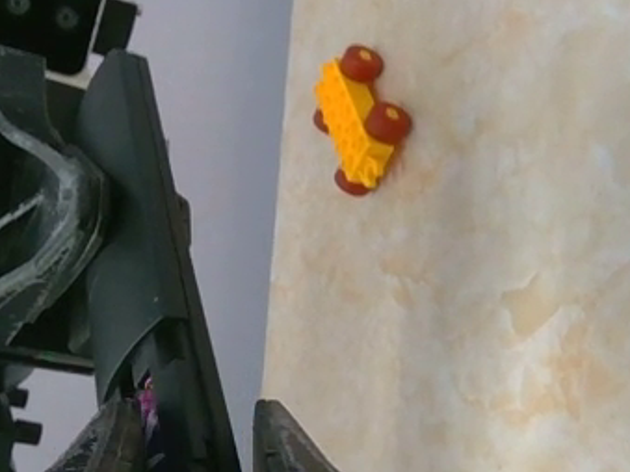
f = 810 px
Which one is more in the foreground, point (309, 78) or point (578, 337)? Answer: Point (578, 337).
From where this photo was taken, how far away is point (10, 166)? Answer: 0.233 meters.
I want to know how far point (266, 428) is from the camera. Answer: 0.125 meters.
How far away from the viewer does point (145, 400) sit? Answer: 0.143 meters.
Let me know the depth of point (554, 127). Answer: 0.413 meters.
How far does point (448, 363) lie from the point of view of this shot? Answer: 0.462 meters.
